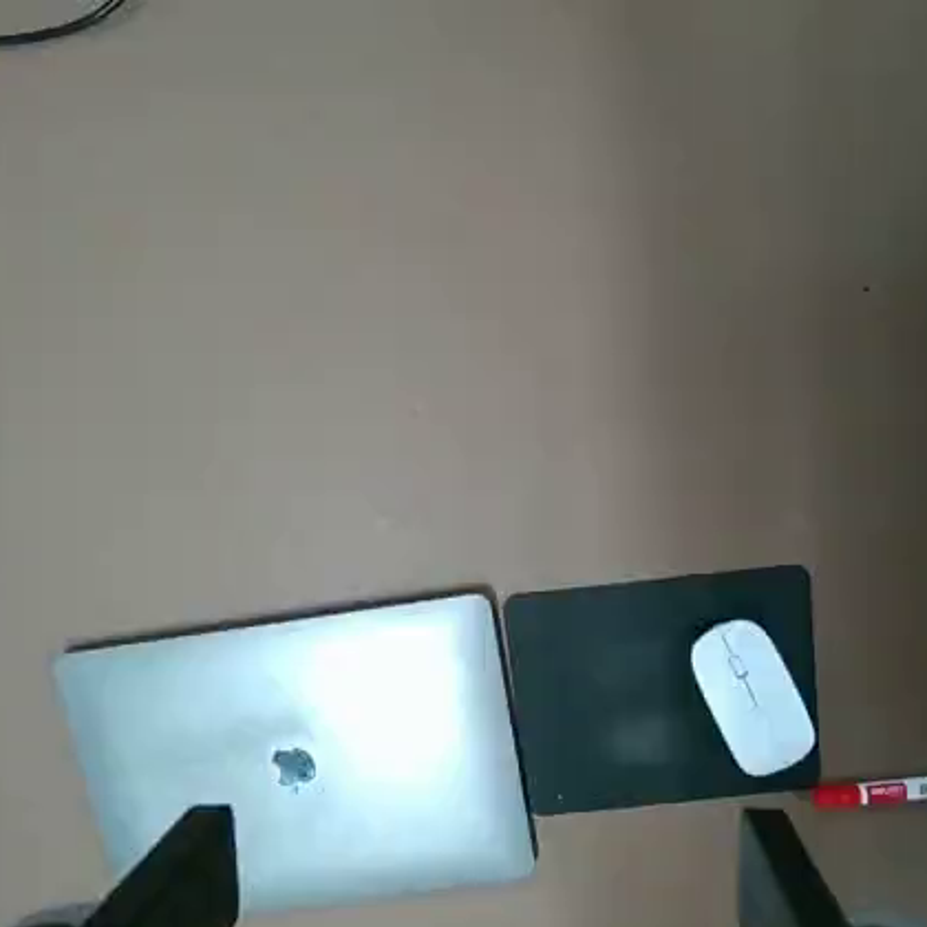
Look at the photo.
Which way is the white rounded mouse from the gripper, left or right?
Right.

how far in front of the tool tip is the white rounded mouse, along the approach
40.5 cm.

